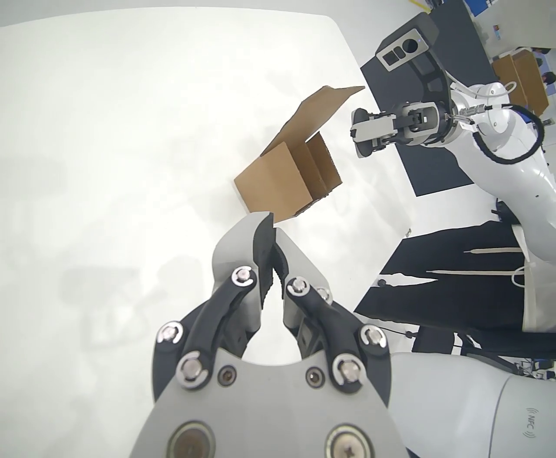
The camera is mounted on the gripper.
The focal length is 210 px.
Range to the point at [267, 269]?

around 4 inches

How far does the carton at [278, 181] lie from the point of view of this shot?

around 9 inches

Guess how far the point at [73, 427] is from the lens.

around 7 inches

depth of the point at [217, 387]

around 2 inches

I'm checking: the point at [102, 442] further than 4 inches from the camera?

yes

